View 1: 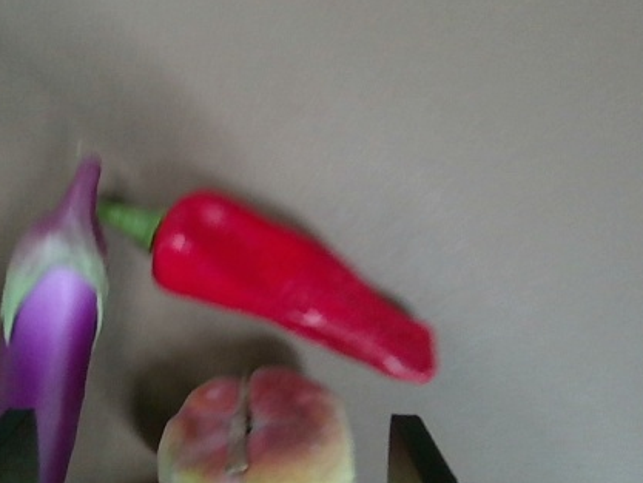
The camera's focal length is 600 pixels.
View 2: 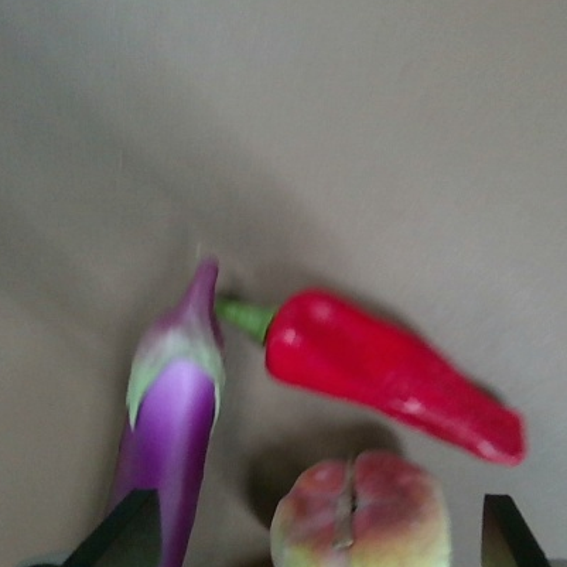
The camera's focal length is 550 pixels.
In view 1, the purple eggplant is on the left.
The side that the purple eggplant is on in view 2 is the left.
